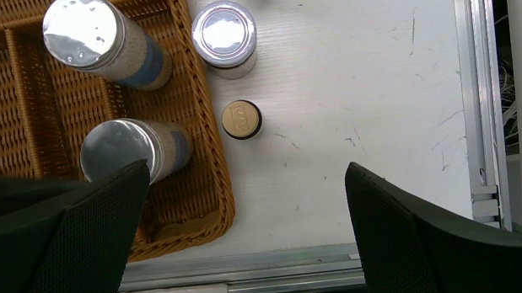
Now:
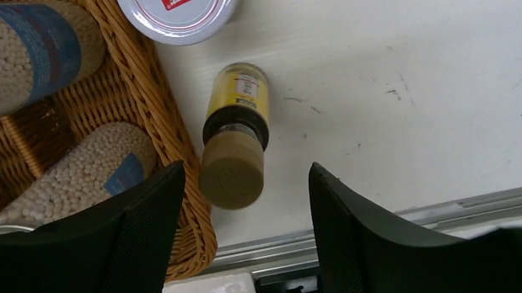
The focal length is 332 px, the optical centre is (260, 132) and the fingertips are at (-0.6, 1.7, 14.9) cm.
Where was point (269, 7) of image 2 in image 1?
[270, 74]
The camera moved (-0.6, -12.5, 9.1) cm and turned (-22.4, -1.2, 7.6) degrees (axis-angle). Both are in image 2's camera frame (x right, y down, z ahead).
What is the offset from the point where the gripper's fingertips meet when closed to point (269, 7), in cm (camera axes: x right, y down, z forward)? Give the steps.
Same point in image 1: (270, 74)
Lens distortion: small
Corrected for the turn = (270, 74) rotated by (22.4, 1.2, -7.6) degrees = (261, -79)
Disparity in y = -79 - 7 = -86 px
Pixels from centre = -79 - 132 = -211 px
Depth = (focal length * move down - pixels from centre * move ahead) / disparity = (332 * (-12.5) - (-211) * 9.1) / (-86) = (-4150 - (-1920.1)) / (-86) = -2229.9 / (-86) = 25.9 cm
Right of the camera = (x - centre x) * depth / focal length = (269 - 260) * 25.9 / 332 = 0.7 cm
Down from the camera = (y - centre y) * depth / focal length = (7 - 132) * 25.9 / 332 = -9.8 cm
Offset = (right, down, depth) - fingertips = (0.7, -9.8, 25.9) - (-0.6, 1.7, 14.9) = (1.3, -11.5, 11.0) cm
Between the fingers? no
